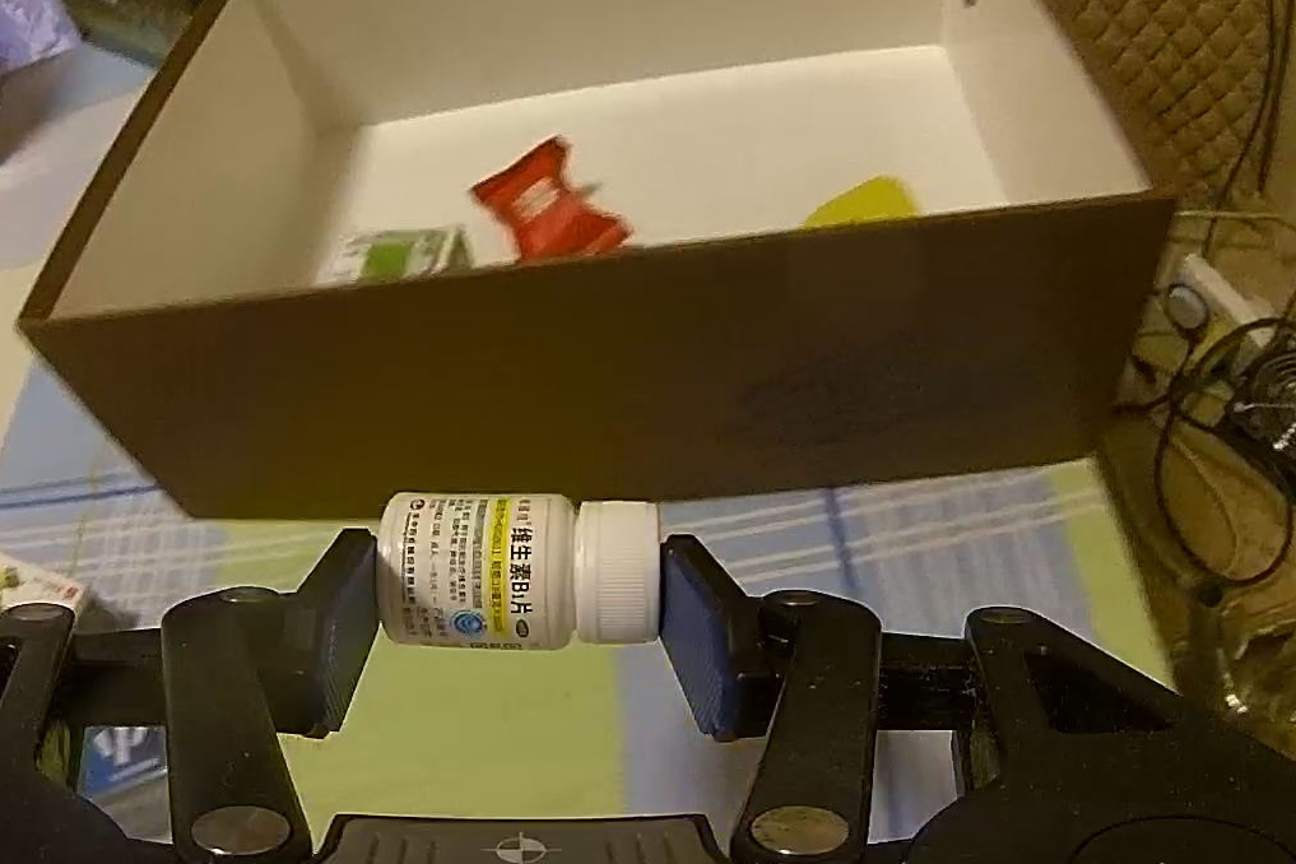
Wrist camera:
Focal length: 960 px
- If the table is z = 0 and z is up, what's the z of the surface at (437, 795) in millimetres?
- 0 millimetres.
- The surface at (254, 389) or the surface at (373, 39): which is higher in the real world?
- The surface at (254, 389).
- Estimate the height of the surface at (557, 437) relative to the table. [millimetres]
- 45 millimetres.
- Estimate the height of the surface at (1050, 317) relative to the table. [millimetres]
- 79 millimetres.
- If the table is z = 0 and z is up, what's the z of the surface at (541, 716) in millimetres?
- 0 millimetres.
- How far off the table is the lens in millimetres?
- 277 millimetres.
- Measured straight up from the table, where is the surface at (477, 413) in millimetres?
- 60 millimetres.
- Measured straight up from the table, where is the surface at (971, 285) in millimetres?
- 96 millimetres.
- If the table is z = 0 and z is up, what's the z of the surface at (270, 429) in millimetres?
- 59 millimetres.
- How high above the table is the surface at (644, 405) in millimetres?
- 57 millimetres.
